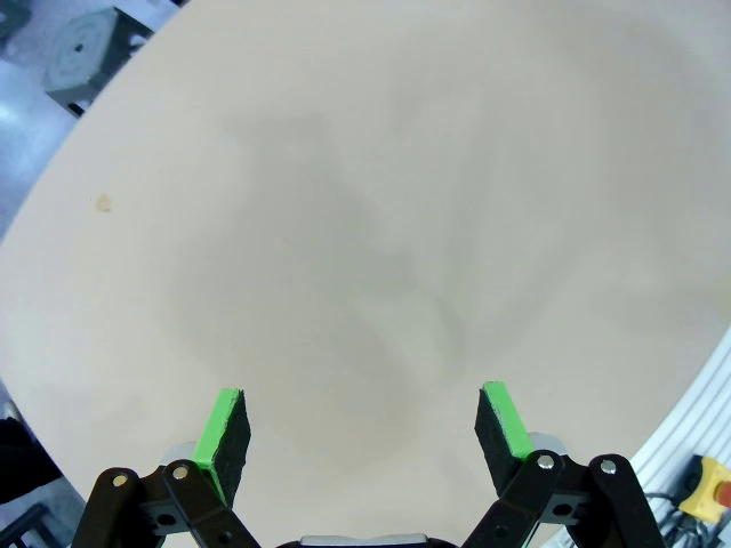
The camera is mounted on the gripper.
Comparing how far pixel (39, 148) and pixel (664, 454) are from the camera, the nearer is pixel (664, 454).
